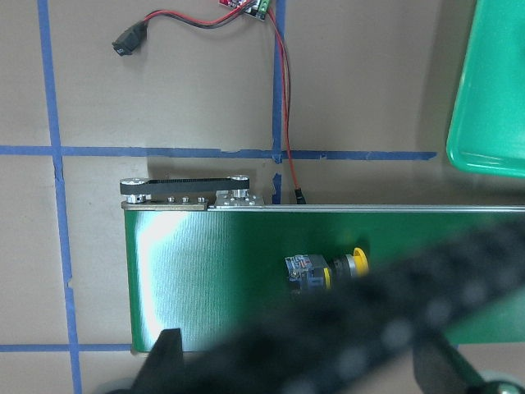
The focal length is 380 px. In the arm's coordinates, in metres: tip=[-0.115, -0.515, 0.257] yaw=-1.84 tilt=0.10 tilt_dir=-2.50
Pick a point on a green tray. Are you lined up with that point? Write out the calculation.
Green tray: pixel (486, 143)
Going straight down, the gripper lands at: (292, 328)
Error right in the image ~ 0.265 m
Error up in the image ~ 0.067 m
Image right, in the arm's axes = (cos(yaw), sin(yaw)) = (cos(-1.84), sin(-1.84)) = (-0.266, -0.964)
Image up, in the arm's axes = (-sin(yaw), cos(yaw)) = (0.964, -0.266)
Move = error right * image right + error up * image up = 0.265 * (-0.266, -0.964) + 0.067 * (0.964, -0.266) = (-0.006, -0.273) m
Target = tip + move = (-0.115, -0.515) + (-0.006, -0.273) = (-0.121, -0.788) m
Length of the move = sqrt((-0.006)**2 + (-0.273)**2) = 0.273 m
Lined up (within 0.02 m)? 0.273 >= 0.02, so no
